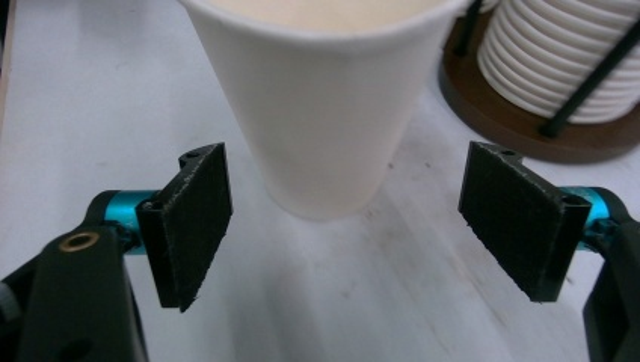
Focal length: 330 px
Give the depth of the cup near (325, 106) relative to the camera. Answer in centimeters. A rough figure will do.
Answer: The camera is 8 cm from the cup near (325, 106).
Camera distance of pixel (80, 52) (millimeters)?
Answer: Close to 203 mm.
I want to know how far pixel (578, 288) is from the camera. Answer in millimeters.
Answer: The depth is 118 mm.
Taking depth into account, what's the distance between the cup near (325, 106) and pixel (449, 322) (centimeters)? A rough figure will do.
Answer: Just about 9 cm.
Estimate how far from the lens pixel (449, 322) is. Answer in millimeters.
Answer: 112 mm, roughly.
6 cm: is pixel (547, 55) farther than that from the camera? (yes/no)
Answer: yes
